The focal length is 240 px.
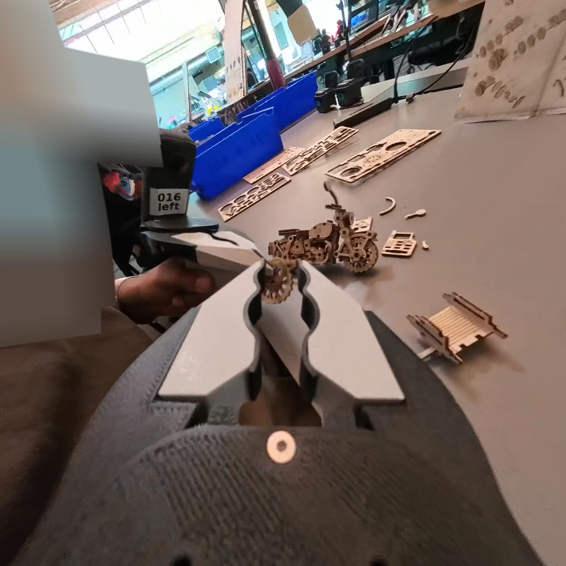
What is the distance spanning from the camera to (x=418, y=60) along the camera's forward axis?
1.709 m

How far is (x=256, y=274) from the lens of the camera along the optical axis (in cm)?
11.6

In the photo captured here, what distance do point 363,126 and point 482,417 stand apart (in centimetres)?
61.0

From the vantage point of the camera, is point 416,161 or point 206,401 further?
point 416,161

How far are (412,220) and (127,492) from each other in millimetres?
300

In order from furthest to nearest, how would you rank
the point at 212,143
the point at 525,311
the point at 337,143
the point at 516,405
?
the point at 212,143, the point at 337,143, the point at 525,311, the point at 516,405

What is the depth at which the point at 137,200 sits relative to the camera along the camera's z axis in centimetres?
107.1

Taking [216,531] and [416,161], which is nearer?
[216,531]

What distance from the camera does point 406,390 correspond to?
65 millimetres

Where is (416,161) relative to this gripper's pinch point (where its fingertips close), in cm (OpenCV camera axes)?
(19.4, -16.3, 19.3)

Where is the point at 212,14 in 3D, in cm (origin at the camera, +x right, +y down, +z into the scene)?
(-134.0, -507.7, 448.7)

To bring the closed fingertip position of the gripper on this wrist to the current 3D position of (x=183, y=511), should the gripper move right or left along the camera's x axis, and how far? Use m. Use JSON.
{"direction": "left", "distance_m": 0.017}

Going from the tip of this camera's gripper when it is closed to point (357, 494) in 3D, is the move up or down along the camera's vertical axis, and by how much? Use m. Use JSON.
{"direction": "down", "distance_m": 0.053}

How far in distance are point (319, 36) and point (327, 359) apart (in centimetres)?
327.5

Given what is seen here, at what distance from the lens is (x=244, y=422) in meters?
0.186

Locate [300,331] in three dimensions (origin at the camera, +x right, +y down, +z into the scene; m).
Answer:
(0.016, 0.046, 0.223)

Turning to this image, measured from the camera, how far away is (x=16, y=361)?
0.160m

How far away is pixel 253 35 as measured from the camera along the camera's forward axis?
4.481 meters

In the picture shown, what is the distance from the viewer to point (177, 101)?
4605 millimetres

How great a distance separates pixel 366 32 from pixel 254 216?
2.596m

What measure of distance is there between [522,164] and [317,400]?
34.2 cm

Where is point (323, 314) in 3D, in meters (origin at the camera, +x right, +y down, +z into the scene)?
(0.016, 0.012, 0.091)

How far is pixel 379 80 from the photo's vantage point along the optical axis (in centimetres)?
207.6

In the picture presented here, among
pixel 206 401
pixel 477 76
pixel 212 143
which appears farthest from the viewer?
pixel 212 143

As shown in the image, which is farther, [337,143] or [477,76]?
[337,143]

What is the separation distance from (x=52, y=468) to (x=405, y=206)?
375 millimetres

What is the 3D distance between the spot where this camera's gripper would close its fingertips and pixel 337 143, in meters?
0.464
